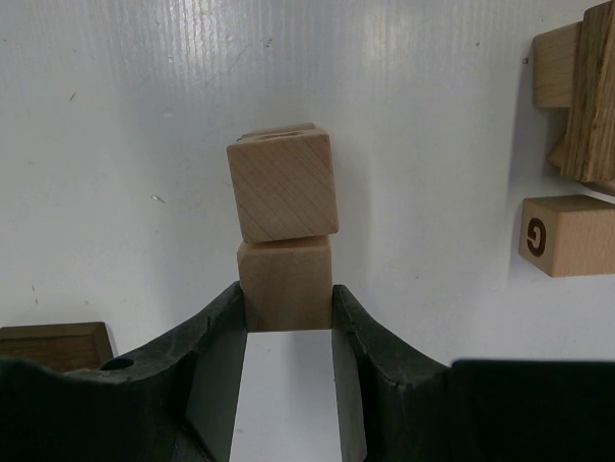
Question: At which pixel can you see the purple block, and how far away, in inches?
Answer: This photo doesn't show any purple block.

Question: Locate a light-tan wood block with one point.
Answer: x=286, y=283

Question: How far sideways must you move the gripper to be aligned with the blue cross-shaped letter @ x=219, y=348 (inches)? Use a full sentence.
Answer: I can't spot any blue cross-shaped letter.

Question: Suppose you drive the end effector forward by 0.5 in. Would you still come up short of the letter @ x=570, y=236? Reply YES or NO.
Answer: YES

